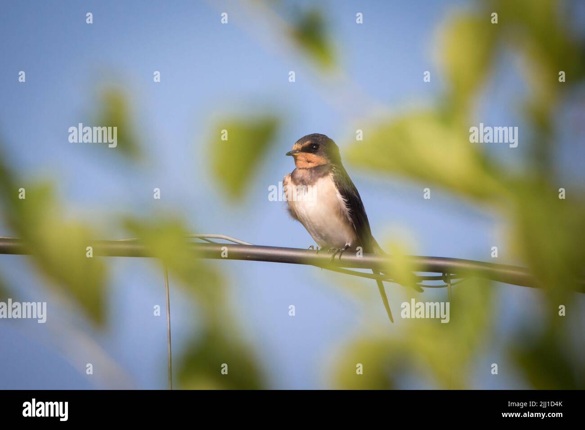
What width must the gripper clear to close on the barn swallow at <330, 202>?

about 4.8cm

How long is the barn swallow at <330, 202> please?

about 14.3cm

